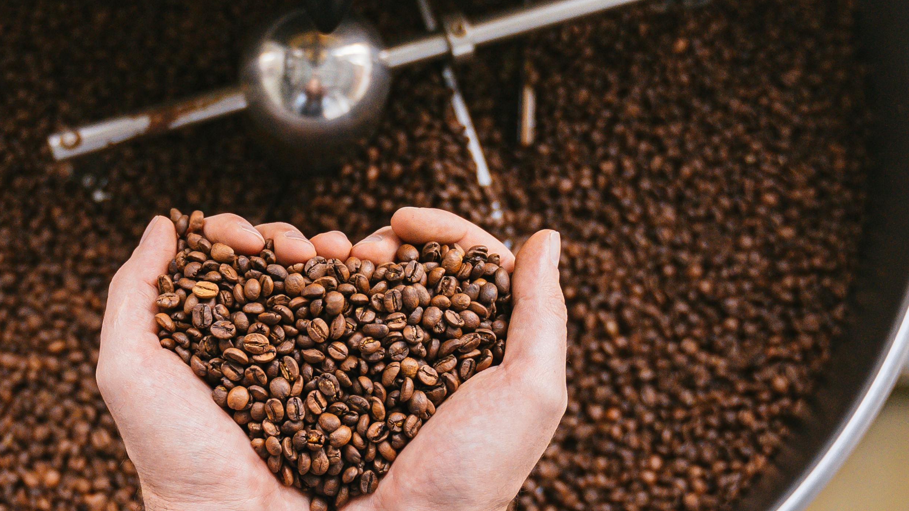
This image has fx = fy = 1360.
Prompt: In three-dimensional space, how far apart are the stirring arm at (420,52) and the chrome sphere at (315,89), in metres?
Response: Best guess: 0.068m.

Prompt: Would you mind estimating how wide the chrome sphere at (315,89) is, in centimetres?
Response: Roughly 8.4cm.

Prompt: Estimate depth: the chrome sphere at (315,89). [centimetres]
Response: It's about 79.1cm away.

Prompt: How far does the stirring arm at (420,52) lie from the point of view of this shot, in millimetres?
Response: 801mm or so.

